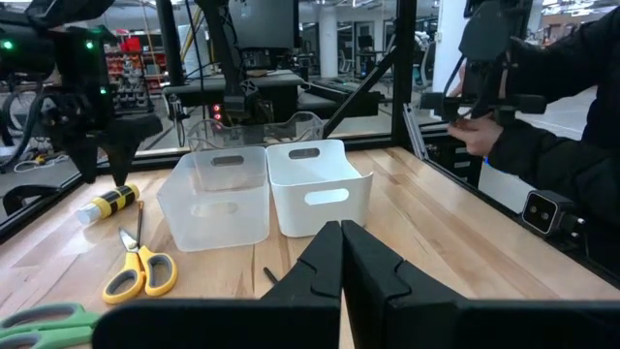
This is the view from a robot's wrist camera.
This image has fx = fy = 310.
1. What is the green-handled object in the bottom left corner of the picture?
Scissors
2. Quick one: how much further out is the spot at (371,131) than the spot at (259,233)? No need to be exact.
Roughly 46 cm.
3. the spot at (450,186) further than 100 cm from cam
No.
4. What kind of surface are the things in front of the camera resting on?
They are resting on a light wooden tabletop.
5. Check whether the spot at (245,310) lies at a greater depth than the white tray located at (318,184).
No.
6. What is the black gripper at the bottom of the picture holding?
Nothing
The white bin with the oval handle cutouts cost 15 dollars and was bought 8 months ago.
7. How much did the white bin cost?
The white bin cost 15 dollars.
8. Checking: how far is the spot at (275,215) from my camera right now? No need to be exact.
Roughly 49 cm.
